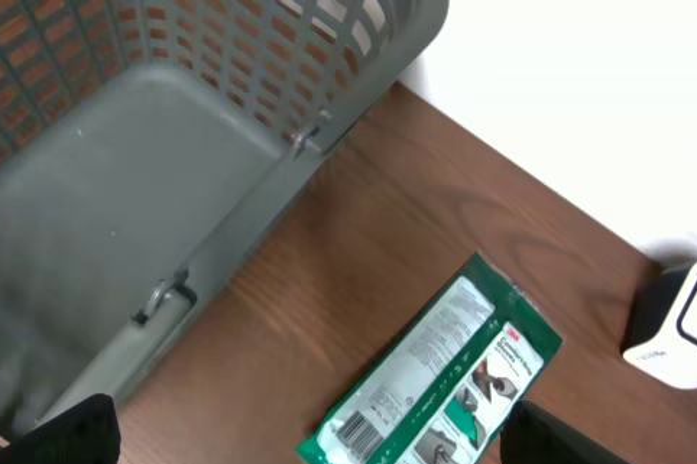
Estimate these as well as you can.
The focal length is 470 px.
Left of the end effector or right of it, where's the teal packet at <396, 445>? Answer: The lateral correction needed for the teal packet at <396, 445> is to the right.
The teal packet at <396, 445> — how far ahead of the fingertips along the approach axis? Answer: In the gripper's forward direction, the gap from the tips to the teal packet at <396, 445> measures 9.4 in.
